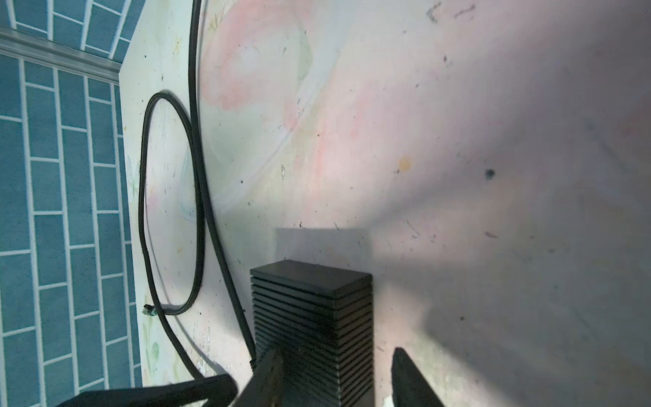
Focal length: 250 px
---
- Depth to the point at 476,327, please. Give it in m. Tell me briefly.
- Looks like 0.088 metres.
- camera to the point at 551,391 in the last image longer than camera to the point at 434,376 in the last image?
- No
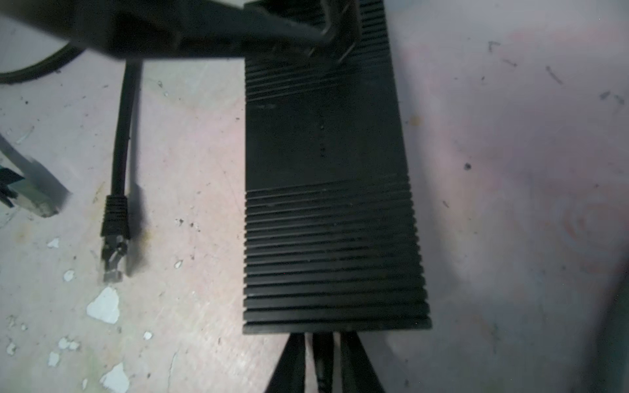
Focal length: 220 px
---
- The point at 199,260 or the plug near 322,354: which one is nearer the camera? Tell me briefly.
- That's the plug near 322,354.
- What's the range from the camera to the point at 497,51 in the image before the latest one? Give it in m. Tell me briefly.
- About 0.085 metres from the camera.
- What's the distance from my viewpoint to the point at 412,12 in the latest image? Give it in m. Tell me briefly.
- 0.125 metres, roughly.
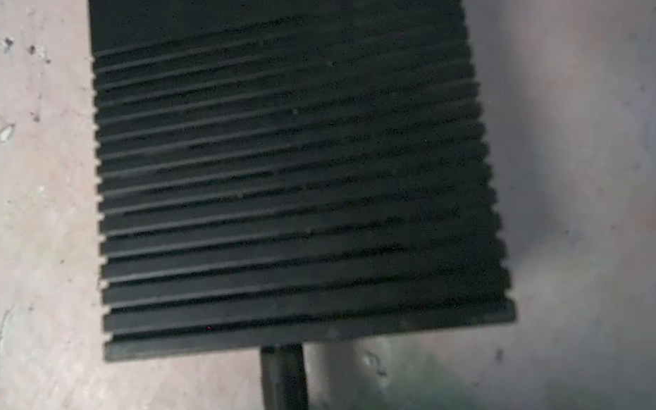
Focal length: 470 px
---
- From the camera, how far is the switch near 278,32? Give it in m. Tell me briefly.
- Its depth is about 0.082 metres.
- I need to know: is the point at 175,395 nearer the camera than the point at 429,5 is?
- No
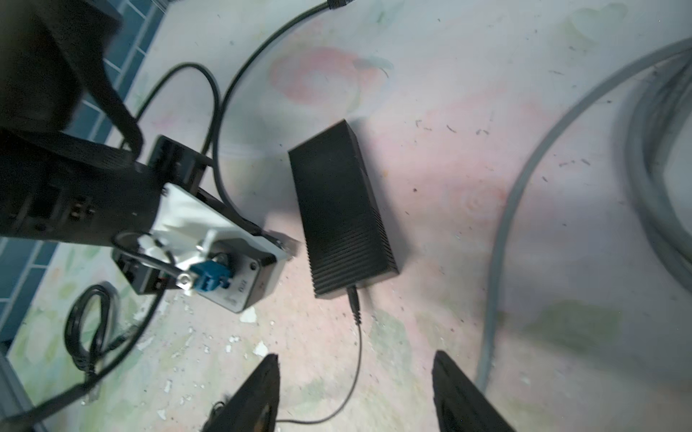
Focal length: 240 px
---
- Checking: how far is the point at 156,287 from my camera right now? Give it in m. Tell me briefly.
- The depth is 0.165 metres.
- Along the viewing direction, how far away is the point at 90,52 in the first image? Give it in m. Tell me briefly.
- Maybe 0.524 metres.
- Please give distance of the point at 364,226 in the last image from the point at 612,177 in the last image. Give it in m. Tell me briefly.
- Approximately 0.171 metres.
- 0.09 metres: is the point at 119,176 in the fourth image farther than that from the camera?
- Yes
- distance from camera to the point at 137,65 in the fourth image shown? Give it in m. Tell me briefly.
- Its depth is about 0.533 metres.
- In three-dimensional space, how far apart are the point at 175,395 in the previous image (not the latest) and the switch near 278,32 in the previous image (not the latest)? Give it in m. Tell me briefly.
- About 0.075 metres.
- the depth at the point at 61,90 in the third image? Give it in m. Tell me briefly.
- Depth: 0.110 metres.
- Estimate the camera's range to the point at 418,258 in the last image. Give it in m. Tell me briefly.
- It's roughly 0.198 metres from the lens.
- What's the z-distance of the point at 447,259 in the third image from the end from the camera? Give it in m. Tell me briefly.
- It's about 0.100 metres away.
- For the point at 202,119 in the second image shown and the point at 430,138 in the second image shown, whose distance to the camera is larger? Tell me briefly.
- I think the point at 202,119 in the second image shown.
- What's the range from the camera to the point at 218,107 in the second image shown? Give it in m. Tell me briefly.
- It's roughly 0.132 metres from the lens.
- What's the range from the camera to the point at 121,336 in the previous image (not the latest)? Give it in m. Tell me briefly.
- Approximately 0.075 metres.
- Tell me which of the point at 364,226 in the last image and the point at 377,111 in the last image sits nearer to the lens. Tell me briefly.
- The point at 364,226 in the last image is closer to the camera.
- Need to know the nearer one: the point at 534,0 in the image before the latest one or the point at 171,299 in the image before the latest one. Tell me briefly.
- The point at 171,299 in the image before the latest one is closer.
